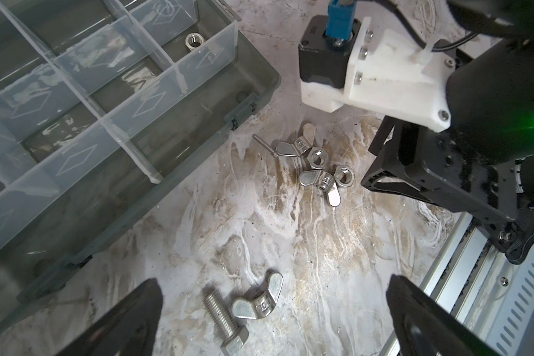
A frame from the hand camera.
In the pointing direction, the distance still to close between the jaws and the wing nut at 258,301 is 3.1 inches.
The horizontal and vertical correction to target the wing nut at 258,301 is 0.6 inches to the left and 4.8 inches down.
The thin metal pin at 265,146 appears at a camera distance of 10.4 inches.
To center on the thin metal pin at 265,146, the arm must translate left.
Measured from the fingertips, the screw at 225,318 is 5.9 inches away.
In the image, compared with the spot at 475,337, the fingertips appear higher.
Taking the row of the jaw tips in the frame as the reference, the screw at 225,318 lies below it.
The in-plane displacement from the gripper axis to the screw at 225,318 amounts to 1.8 inches to the left and 5.0 inches down.
